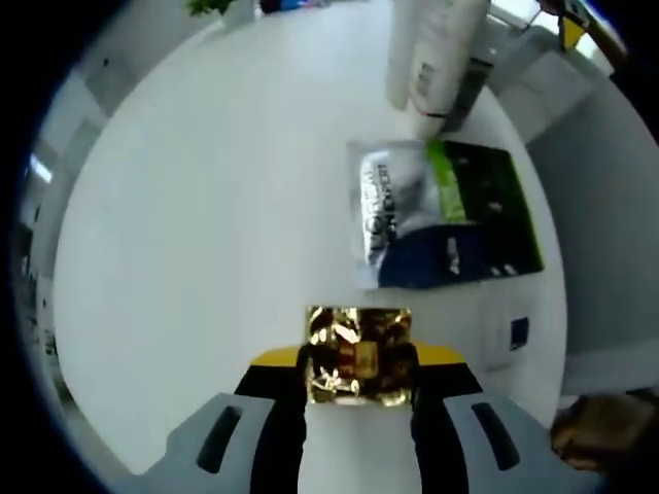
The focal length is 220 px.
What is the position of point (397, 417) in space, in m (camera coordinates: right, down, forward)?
(0.030, 0.106, 0.110)

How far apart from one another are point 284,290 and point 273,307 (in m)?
0.01

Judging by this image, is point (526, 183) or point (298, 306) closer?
point (298, 306)

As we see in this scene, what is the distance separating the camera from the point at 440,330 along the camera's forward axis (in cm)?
12.4

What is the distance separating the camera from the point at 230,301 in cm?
13.1

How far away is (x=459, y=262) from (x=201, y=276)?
184 mm

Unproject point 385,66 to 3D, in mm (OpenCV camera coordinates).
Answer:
(43, -234, 197)

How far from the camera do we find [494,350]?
0.12 m

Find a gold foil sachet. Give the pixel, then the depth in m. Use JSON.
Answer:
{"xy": [357, 353], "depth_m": 0.120}

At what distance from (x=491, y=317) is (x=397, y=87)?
0.651 feet

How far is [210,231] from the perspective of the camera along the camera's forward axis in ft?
0.47

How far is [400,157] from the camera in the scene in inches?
6.04

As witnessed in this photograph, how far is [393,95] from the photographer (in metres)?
0.16

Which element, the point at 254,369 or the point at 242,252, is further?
the point at 242,252

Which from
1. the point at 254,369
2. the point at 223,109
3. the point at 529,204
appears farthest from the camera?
the point at 223,109

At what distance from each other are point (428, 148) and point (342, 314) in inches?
5.57

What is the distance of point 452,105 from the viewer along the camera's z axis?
0.12m

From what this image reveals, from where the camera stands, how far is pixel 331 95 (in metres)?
0.18
